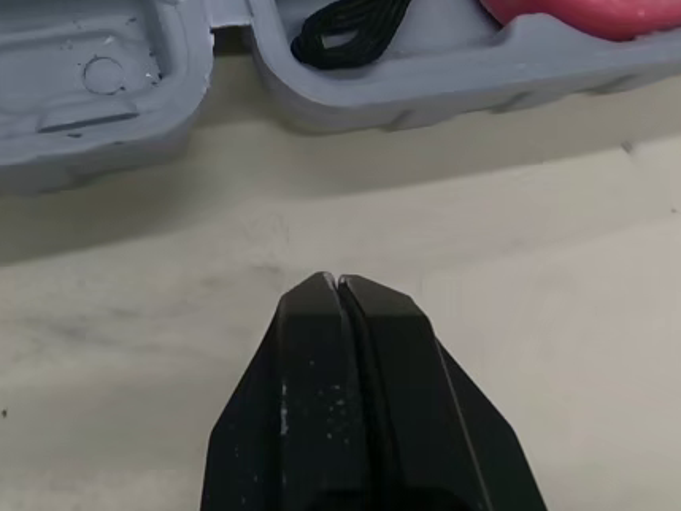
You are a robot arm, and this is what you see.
Please estimate how far pixel (421, 178) lies from pixel (394, 478). Give it in centimeters. Answer in JSON.
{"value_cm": 7.7}
Could you tell me how far apart pixel (103, 116) and pixel (484, 29) really are (centimeters)? Answer in JSON.
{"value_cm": 7.9}
How do pixel (680, 419) and pixel (103, 116) compare, which is closer to the camera? Answer in JSON.
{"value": "pixel (103, 116)"}
I'd like to know the distance between pixel (224, 251) and pixel (535, 262). Give it in centimeters. Answer in JSON.
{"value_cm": 6.1}
